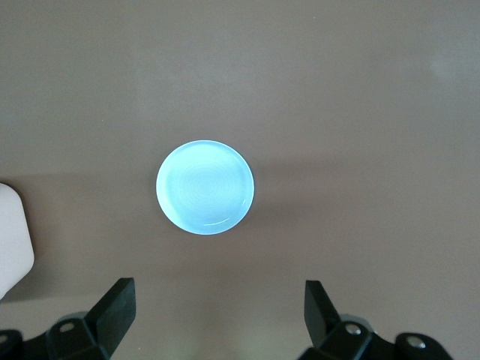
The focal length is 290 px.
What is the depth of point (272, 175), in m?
0.572
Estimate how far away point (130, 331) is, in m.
0.629
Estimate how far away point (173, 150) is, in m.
0.554
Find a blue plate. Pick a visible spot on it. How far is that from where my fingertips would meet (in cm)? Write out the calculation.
Where the fingertips would meet: at (222, 286), depth ≈ 16.4 cm
Blue plate: at (204, 179), depth ≈ 56.3 cm
Forward = object depth - fingertip depth = 56.3 - 16.4 = 39.9 cm
Right of the fingertips ≈ -6.2 cm
Down from the fingertips ≈ -6.3 cm
Total distance = √(forward² + right² + down²) = √(39.9² + (-6.2)² + (-6.3)²) = 40.9 cm
